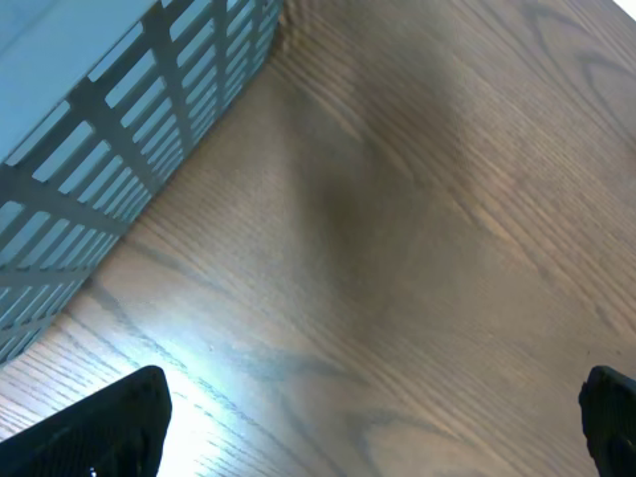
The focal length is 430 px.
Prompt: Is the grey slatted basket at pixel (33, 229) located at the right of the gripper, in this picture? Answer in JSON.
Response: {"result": false}

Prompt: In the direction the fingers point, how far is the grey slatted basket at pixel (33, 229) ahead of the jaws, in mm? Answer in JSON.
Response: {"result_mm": 96}

